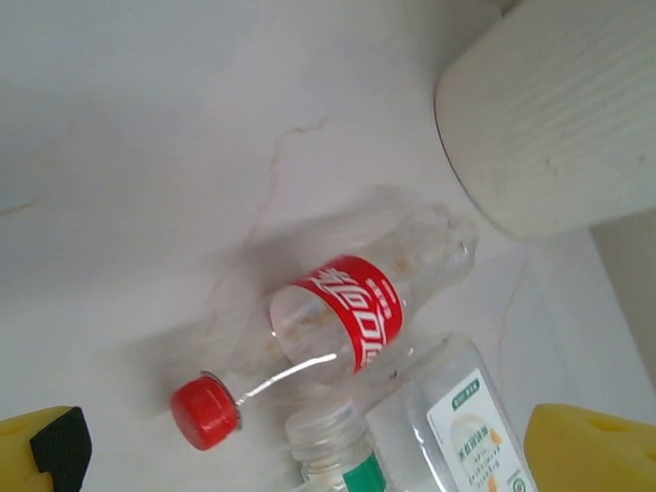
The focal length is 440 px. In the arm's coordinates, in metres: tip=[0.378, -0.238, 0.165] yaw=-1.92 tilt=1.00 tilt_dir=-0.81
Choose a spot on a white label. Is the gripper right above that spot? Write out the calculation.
White label: pixel (488, 471)
Spot straight below the gripper: (128, 441)
Error right in the picture ≈ 0.199 m
Error up in the picture ≈ -0.017 m
Picture right, in the arm's axes = (cos(yaw), sin(yaw)) = (cos(-1.92), sin(-1.92)) = (-0.342, -0.940)
Picture up, in the arm's axes = (-sin(yaw), cos(yaw)) = (0.940, -0.342)
Move = error right · picture right + error up · picture up = 0.199 · (-0.342, -0.940) + (-0.017) · (0.940, -0.342) = (-0.084, -0.181) m
Goal = tip + move = (0.378, -0.238) + (-0.084, -0.181) = (0.294, -0.419) m
Distance to move = √((-0.084)² + (-0.181)²) = 0.200 m
Lined up (within 0.02 m)? 0.200 ≥ 0.02, so no
